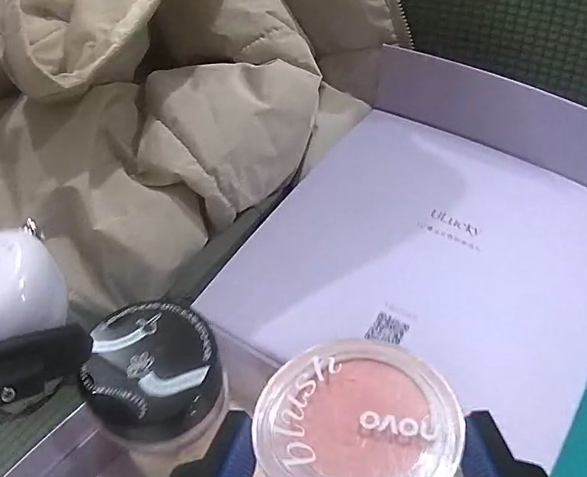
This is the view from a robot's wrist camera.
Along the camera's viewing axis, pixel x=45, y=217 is 26 cm out.
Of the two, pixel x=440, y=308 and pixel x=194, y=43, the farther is pixel x=194, y=43.
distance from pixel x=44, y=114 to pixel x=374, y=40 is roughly 25 cm
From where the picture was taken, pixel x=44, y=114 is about 27 cm away.
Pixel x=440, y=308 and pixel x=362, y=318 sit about 4 cm from each other.
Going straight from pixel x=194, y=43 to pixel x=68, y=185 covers 14 cm.
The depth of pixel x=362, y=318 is 25 cm.
